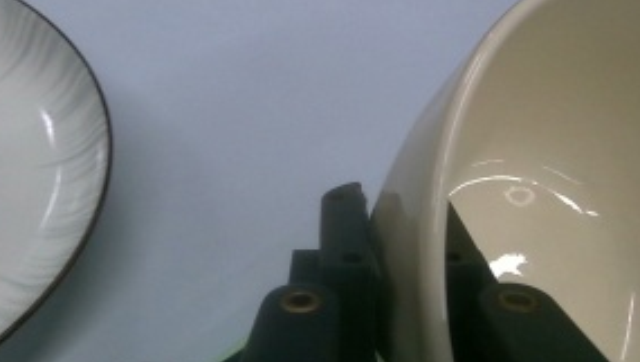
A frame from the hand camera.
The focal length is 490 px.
<question>What's the distance to the surface at <576, 246> from the camera position (centimetres)? Use a full sentence.</question>
<answer>The surface at <576, 246> sits 12.7 cm from the camera.</answer>
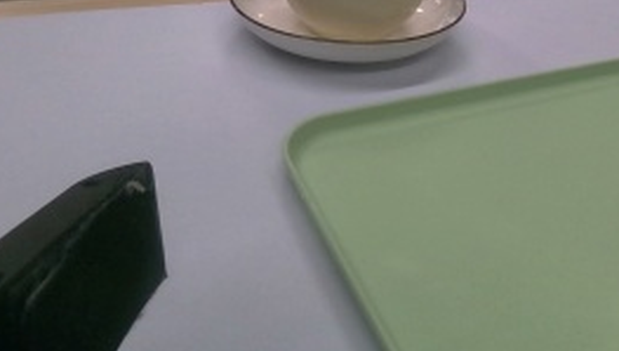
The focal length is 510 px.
<question>What's the distance to the surface at <436, 314> from the camera position (centimetres)? Use a full sentence.</question>
<answer>The surface at <436, 314> sits 20.1 cm from the camera.</answer>
